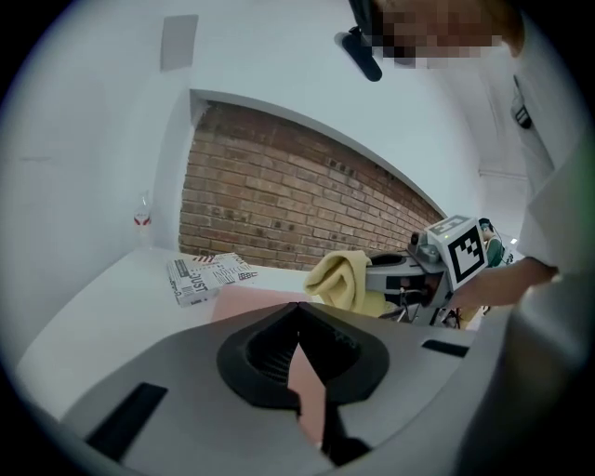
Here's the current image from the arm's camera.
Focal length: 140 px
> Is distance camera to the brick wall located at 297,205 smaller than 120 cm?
yes
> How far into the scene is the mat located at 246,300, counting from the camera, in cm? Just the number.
29.4
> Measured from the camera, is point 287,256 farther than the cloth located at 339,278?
yes
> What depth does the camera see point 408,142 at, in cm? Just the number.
63.1
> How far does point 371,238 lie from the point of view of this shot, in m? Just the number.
0.957
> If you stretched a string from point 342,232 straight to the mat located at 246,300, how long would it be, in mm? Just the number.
728
